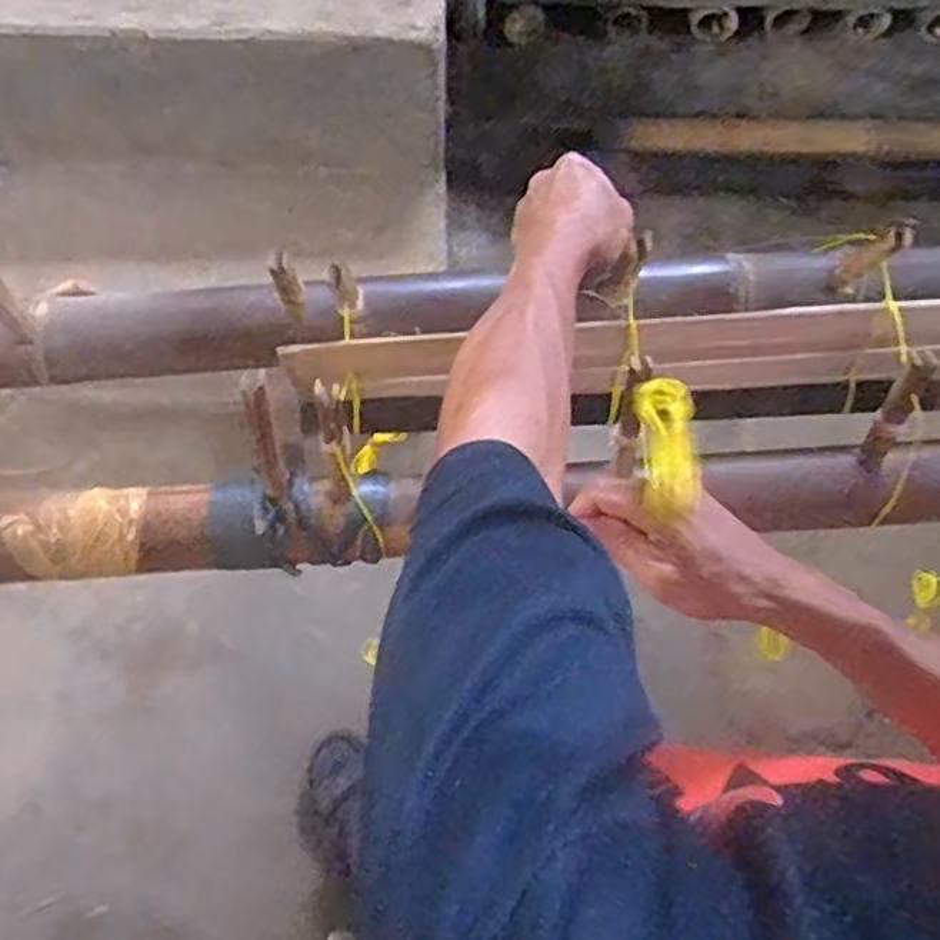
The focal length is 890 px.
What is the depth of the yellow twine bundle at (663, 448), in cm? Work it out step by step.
Endpoints: (659, 376), (676, 520)
Actual span ≈ 7.1 cm
Span in pixels = √((676 - 659)² + (520 - 376)²) = 145 px
Depth = focal length × actual span / span in pixels = 890 × 7.1 / 145 = 43.6 cm
